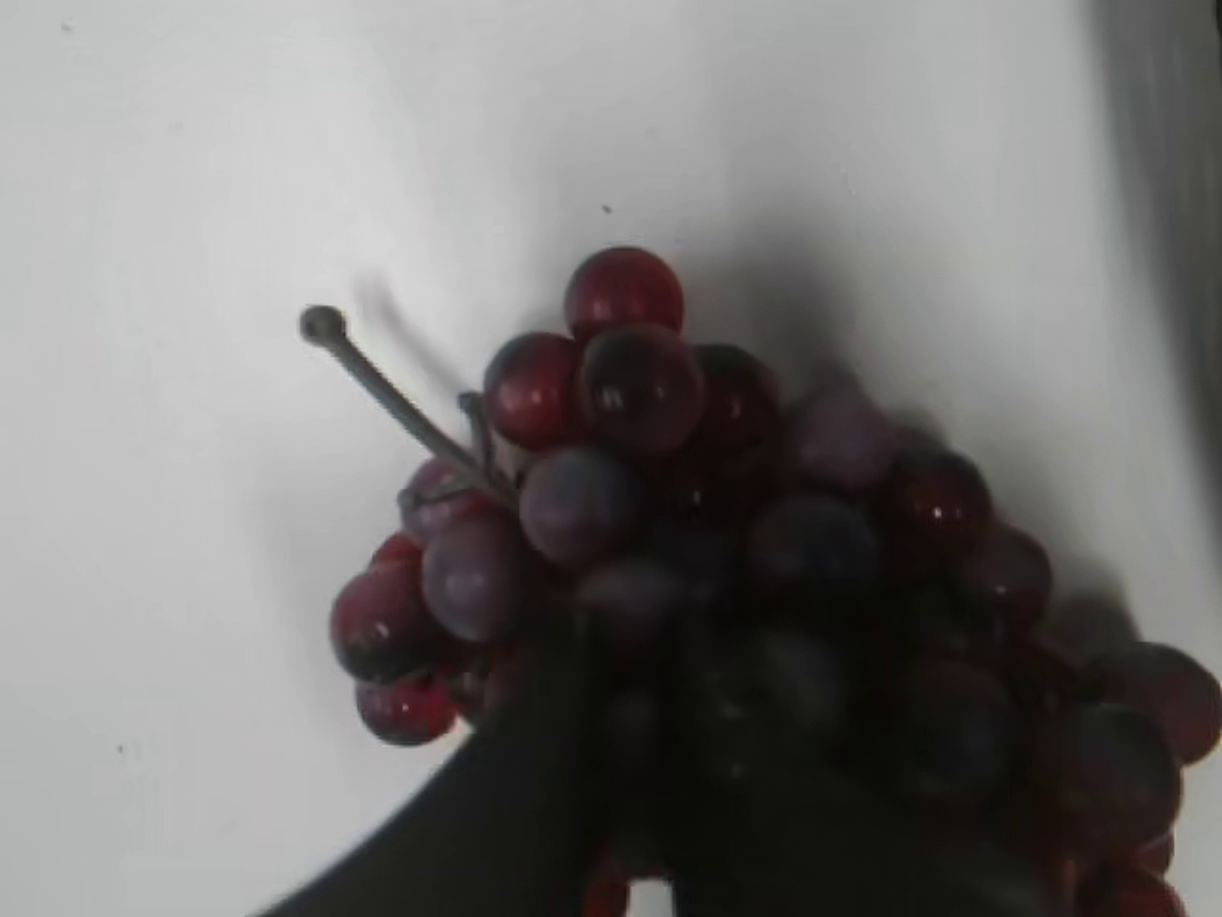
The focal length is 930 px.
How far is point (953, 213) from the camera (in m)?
0.138
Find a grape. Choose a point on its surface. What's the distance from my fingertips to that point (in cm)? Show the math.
Where the fingertips would meet: at (633, 685), depth ≈ 12.0 cm
Grape: at (650, 440), depth ≈ 12.1 cm
Forward = object depth - fingertip depth = 12.1 - 12.0 = 0.1 cm
Right of the fingertips ≈ 0.2 cm
Down from the fingertips ≈ -3.1 cm
Total distance = √(forward² + right² + down²) = √(0.1² + 0.2² + (-3.1)²) = 3.1 cm
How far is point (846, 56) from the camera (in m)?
0.132
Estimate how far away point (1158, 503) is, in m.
0.150
